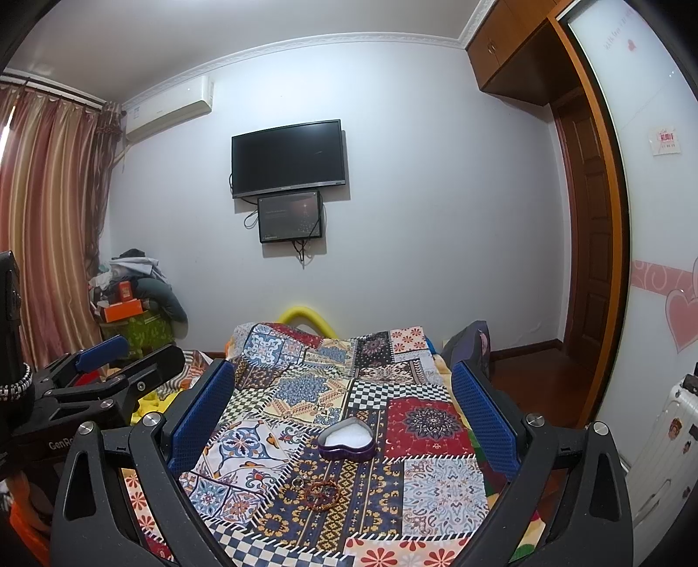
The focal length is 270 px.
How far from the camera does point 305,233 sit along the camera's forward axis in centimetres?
157.8

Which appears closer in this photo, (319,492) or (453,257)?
(319,492)

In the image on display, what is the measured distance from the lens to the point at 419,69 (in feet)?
4.556

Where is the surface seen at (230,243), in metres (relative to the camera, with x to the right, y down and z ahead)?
(-0.733, -0.300, 1.676)

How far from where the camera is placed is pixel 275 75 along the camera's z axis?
4.731ft

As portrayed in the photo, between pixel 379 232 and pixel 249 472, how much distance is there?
4.878ft

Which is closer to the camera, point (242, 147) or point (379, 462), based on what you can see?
point (379, 462)

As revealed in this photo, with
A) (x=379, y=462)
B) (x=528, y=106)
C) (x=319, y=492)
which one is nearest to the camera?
(x=319, y=492)

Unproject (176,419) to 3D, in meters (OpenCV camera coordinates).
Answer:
(-0.054, 0.043, 0.069)

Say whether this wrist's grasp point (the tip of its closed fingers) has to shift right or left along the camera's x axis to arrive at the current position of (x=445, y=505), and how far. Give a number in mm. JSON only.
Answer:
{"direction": "right", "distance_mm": 139}

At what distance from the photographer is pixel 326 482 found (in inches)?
13.26

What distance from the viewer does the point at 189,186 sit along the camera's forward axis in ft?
5.295

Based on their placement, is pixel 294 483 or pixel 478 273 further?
pixel 478 273

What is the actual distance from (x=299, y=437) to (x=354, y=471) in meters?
0.148

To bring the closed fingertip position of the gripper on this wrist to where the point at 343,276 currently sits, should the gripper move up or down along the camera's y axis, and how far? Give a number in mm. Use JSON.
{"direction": "up", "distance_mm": 111}

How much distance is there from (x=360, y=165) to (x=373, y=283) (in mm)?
749

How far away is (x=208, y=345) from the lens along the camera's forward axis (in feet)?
5.959

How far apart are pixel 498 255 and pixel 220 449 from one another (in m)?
1.853

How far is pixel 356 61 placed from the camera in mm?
1401

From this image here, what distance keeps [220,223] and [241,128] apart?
0.690 metres

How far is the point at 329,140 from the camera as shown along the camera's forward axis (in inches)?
57.71

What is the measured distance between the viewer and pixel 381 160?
60.66 inches

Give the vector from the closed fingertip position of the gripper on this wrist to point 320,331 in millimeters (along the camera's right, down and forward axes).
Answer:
(-132, 239, 1587)

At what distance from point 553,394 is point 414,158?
175.7 cm

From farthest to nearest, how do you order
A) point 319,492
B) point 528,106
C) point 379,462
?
point 528,106
point 379,462
point 319,492

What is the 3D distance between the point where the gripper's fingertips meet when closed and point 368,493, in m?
0.317

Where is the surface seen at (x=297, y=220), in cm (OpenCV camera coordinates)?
(-25.7, -40.4, 156.4)
